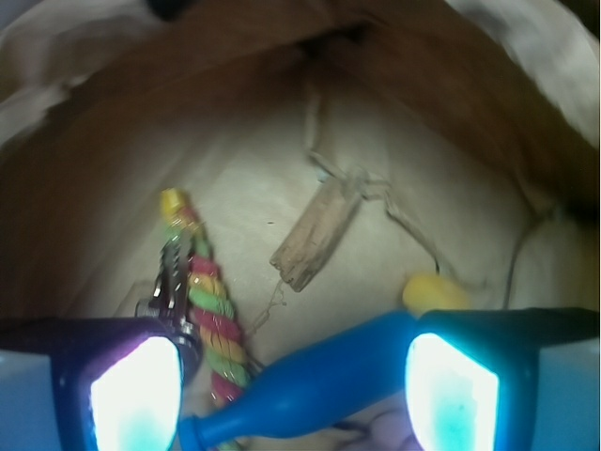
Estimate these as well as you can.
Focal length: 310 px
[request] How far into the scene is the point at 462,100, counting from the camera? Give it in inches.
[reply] 5.9 in.
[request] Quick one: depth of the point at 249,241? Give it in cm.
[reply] 16.2 cm.
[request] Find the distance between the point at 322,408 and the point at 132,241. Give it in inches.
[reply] 4.8 in.
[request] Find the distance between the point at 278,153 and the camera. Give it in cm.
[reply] 16.7 cm.
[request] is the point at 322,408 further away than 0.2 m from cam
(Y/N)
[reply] N.
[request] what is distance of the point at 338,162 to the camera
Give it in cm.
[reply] 16.4 cm.
